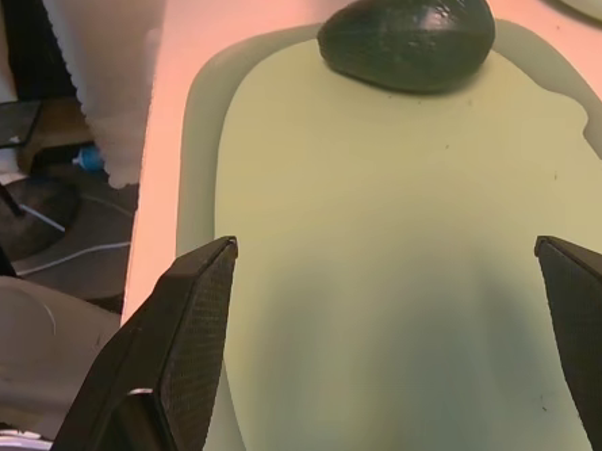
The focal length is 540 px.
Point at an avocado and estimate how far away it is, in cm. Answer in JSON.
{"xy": [420, 34], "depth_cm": 27.7}
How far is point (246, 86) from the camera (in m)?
0.311
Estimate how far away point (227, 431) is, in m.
0.181
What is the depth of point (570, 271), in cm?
11.2
